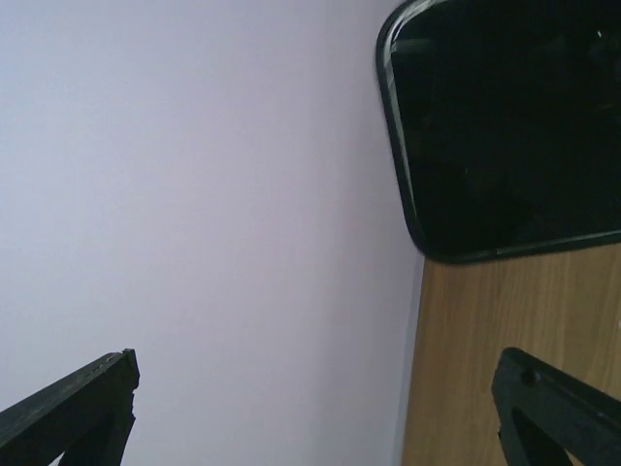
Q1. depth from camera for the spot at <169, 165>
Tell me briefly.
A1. 16.6 inches from the camera.

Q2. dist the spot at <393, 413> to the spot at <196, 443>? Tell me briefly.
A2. Roughly 11.9 inches.

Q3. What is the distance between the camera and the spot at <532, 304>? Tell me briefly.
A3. Somewhere near 16.1 inches.

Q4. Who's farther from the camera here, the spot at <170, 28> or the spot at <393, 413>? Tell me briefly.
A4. That's the spot at <393, 413>.

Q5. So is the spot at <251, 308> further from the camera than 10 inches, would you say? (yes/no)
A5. yes

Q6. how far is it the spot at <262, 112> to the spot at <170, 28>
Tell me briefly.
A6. They're about 5.2 inches apart.

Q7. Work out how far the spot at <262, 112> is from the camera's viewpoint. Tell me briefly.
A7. 18.3 inches.

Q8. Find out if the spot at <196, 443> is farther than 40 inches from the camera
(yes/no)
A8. no

